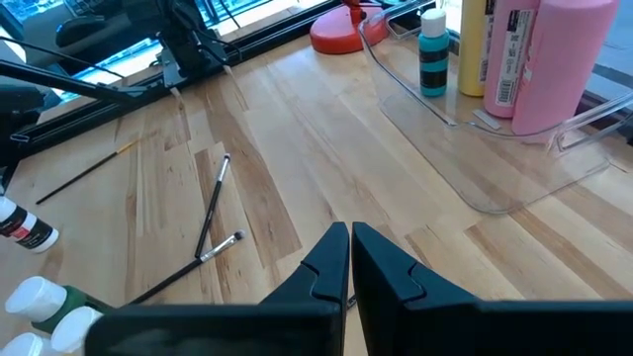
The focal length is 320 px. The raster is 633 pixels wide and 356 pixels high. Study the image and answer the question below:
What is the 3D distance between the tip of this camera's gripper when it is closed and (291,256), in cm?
21.1

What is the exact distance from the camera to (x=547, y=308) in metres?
0.034

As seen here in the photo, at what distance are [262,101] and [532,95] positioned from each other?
0.366 metres

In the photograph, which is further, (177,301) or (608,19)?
(177,301)

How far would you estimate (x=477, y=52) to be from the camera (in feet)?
1.166

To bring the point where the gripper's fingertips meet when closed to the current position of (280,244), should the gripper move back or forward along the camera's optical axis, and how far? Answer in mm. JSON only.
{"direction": "forward", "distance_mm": 212}

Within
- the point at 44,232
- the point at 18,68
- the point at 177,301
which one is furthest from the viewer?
the point at 18,68

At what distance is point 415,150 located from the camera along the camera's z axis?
36.1 centimetres

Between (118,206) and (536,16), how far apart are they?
1.669ft

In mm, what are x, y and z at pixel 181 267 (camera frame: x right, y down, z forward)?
(-147, 92, 332)

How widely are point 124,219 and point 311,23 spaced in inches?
19.29

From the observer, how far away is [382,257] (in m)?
0.075

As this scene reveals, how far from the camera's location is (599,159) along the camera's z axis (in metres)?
0.298

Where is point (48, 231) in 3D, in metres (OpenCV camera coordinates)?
(-0.346, 0.066, 0.398)

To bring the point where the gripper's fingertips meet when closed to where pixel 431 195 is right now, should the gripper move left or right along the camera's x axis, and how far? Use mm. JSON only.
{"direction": "right", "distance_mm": 99}

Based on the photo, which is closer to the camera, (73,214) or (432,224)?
(432,224)

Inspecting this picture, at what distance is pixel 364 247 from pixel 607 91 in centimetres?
38.2

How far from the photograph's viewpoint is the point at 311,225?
327mm

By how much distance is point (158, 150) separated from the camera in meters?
0.487

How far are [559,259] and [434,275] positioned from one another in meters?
0.248

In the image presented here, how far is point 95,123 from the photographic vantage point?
59.1 centimetres

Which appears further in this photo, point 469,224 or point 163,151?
point 163,151

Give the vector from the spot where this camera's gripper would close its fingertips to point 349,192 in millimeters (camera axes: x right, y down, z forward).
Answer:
(20, -5, 236)

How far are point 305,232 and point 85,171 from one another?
1.306ft

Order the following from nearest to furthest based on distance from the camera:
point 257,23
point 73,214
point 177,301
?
point 177,301
point 73,214
point 257,23

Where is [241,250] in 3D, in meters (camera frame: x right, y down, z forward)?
(-0.082, 0.073, 0.327)

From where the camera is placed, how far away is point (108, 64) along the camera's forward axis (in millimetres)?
793
